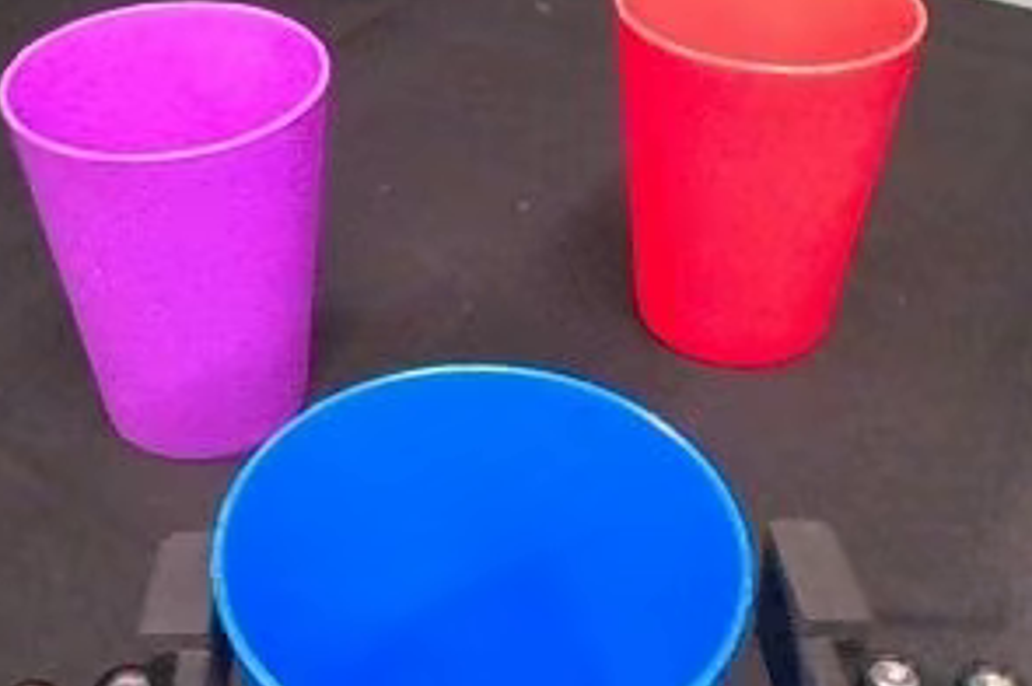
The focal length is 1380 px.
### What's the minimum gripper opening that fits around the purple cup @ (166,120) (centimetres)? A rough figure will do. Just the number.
5

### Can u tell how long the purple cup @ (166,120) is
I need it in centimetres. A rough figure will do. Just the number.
9

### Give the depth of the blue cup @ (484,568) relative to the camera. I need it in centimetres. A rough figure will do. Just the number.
19

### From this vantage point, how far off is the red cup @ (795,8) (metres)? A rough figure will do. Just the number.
0.32

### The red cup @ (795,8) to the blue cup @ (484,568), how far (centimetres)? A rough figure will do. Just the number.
18

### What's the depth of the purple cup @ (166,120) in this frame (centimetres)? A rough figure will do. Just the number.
30

